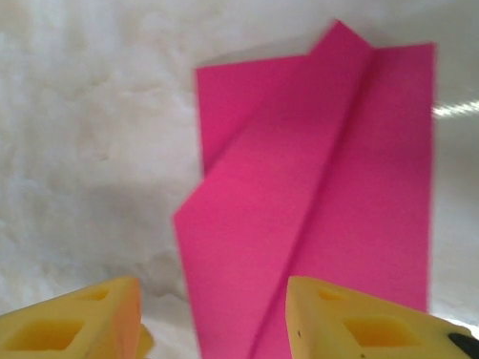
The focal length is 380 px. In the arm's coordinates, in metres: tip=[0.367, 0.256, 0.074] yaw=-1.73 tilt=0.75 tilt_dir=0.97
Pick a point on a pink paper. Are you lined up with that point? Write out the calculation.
Pink paper: pixel (240, 221)
Going straight down, the gripper lands at: (322, 224)
Gap right in the picture ≈ -0.037 m
Gap up in the picture ≈ -0.007 m
Picture right, in the arm's axes = (cos(yaw), sin(yaw)) = (cos(-1.73), sin(-1.73)) = (-0.159, -0.987)
Picture up, in the arm's axes = (-sin(yaw), cos(yaw)) = (0.987, -0.159)
Move = gap right · picture right + gap up · picture up = -0.037 · (-0.159, -0.987) + (-0.007) · (0.987, -0.159) = (-0.001, 0.038) m
Goal = tip + move = (0.367, 0.256) + (-0.001, 0.038) = (0.366, 0.294) m
Length of the move = √((-0.001)² + 0.038²) = 0.038 m
Lined up (within 0.02 m)? 0.038 ≥ 0.02, so no
